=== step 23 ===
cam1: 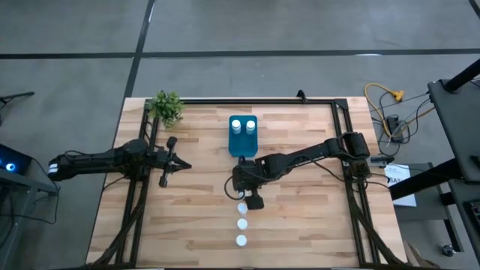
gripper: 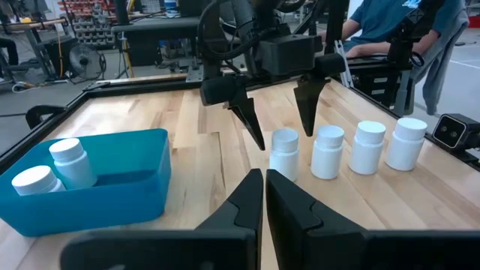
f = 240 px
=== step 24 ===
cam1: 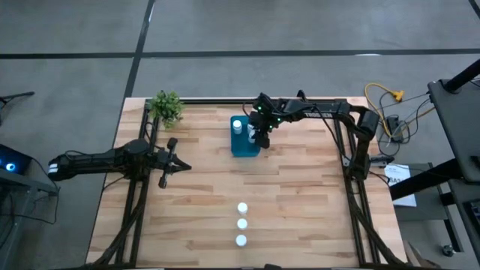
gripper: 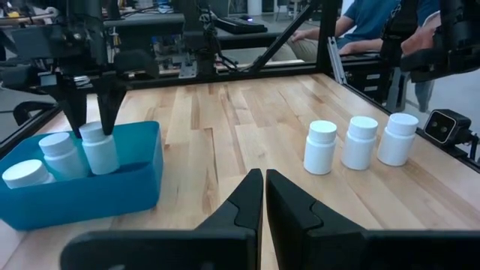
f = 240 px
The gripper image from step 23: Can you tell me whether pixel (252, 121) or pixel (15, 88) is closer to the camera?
pixel (252, 121)

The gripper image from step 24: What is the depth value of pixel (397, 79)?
89.9 centimetres

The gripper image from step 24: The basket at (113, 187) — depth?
26.6 centimetres

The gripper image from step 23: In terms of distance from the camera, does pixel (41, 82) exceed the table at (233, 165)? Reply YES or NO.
YES

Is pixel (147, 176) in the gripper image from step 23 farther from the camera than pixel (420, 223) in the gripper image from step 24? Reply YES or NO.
YES

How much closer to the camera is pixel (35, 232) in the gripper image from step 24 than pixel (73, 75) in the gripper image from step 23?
302.5 centimetres

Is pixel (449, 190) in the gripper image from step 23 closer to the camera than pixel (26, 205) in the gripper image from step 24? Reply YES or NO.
NO

